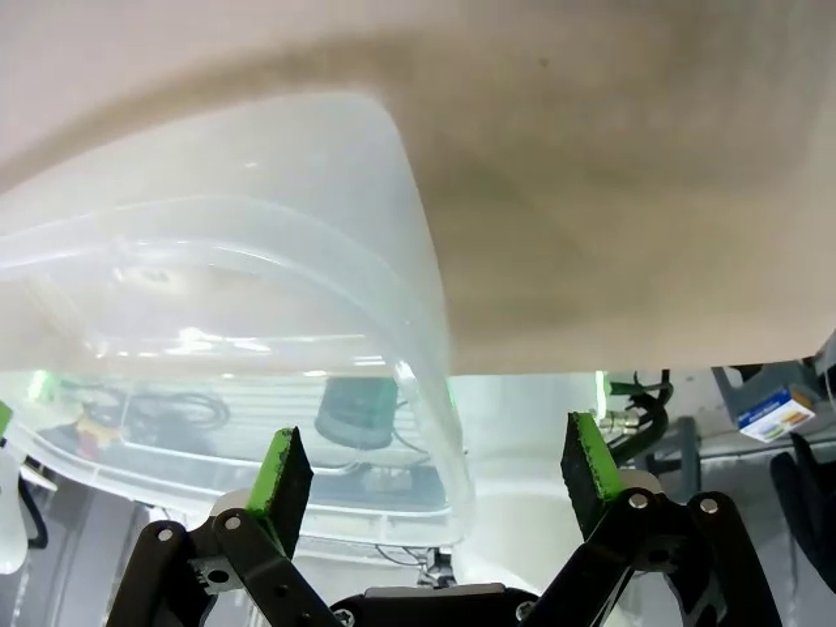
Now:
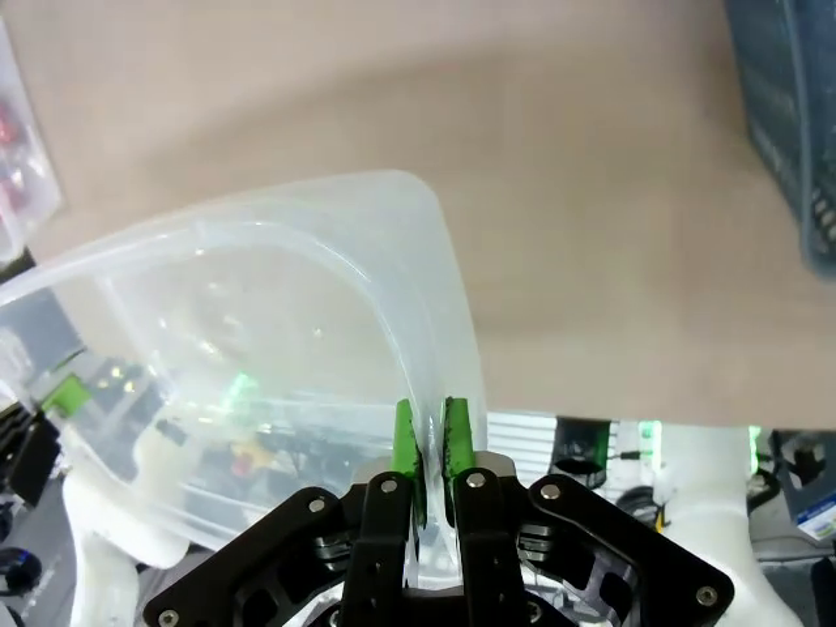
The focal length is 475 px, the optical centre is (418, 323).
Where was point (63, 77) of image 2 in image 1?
out of view
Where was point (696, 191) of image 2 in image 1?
out of view
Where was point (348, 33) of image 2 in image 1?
out of view
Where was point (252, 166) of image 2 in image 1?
out of view
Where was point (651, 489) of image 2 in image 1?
hidden
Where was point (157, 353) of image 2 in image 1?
out of view
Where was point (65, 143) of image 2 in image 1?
out of view
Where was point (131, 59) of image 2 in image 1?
out of view
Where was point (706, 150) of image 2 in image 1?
out of view
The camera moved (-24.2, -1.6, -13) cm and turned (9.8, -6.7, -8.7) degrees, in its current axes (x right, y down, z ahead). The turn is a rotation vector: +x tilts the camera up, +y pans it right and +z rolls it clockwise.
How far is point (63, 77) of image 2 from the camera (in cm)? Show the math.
Match in image 1: out of view, so can't triangulate
Depth: about 35.5 cm
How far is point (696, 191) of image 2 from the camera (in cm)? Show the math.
Match in image 1: out of view, so can't triangulate
Depth: about 27.0 cm
